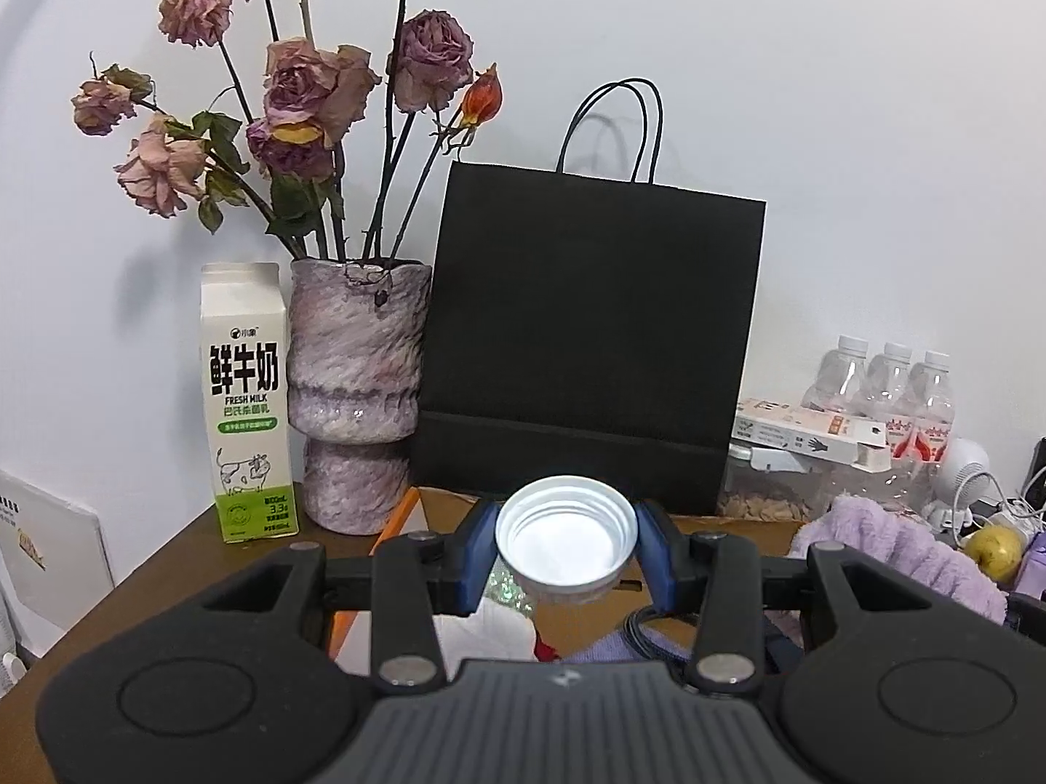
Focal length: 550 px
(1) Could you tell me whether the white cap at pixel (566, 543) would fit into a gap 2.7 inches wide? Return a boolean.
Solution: True
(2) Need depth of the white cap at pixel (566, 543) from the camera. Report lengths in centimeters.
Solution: 14.0 centimeters
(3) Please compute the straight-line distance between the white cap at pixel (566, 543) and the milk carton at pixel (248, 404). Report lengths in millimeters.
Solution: 354 millimeters
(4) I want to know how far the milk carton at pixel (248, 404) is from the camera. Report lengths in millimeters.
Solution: 383 millimeters
